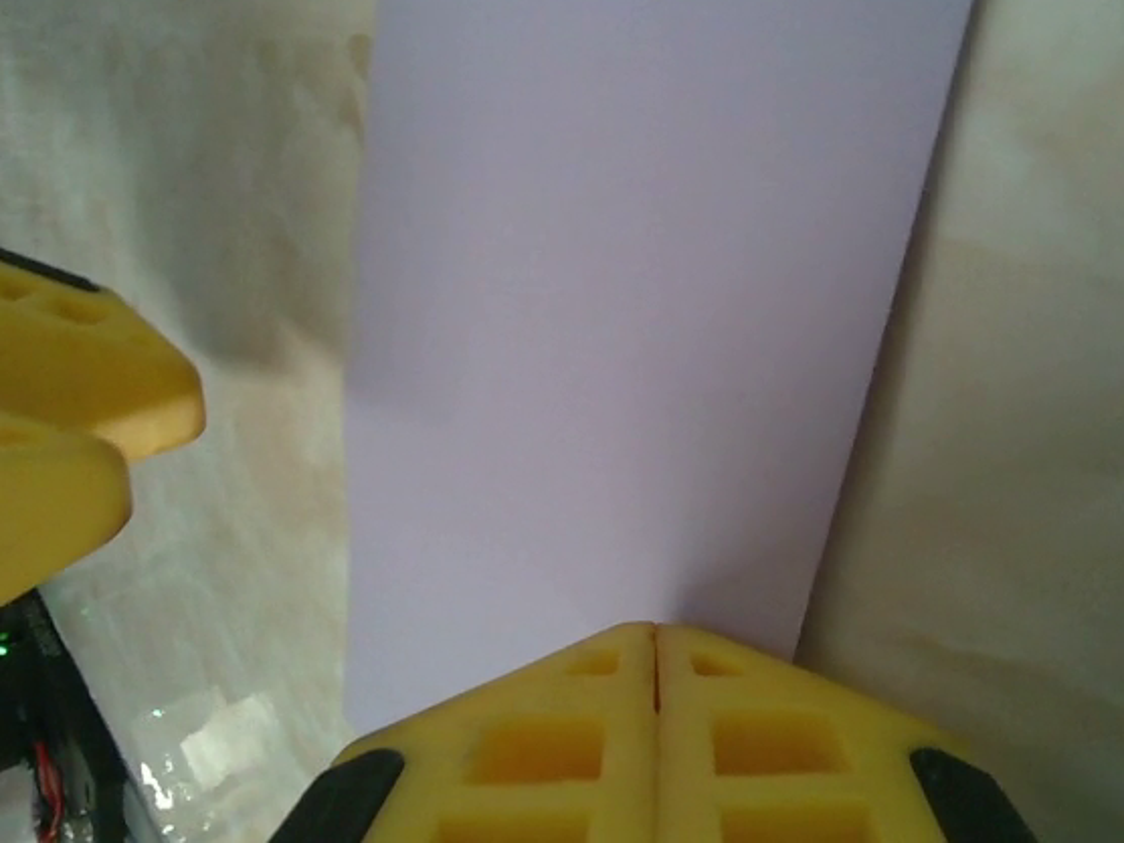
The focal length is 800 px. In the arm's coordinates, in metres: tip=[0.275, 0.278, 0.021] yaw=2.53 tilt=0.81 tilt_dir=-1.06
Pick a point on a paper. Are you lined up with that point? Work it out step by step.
Paper: at (658, 100)
Where the gripper would land if lowered vertically: (697, 642)
Error right in the image ≈ -0.005 m
Error up in the image ≈ 0.066 m
Image right, in the arm's axes = (cos(yaw), sin(yaw)) = (cos(2.53), sin(2.53)) = (-0.819, 0.574)
Image up, in the arm's axes = (-sin(yaw), cos(yaw)) = (-0.574, -0.819)
Move = error right × image right + error up × image up = -0.005 × (-0.819, 0.574) + 0.066 × (-0.574, -0.819) = (-0.034, -0.057) m
New position = tip + move = (0.275, 0.278) + (-0.034, -0.057) = (0.241, 0.221) m
Length of the move = √((-0.034)² + (-0.057)²) = 0.066 m
Lined up (within 0.02 m)? 0.066 ≥ 0.02, so no
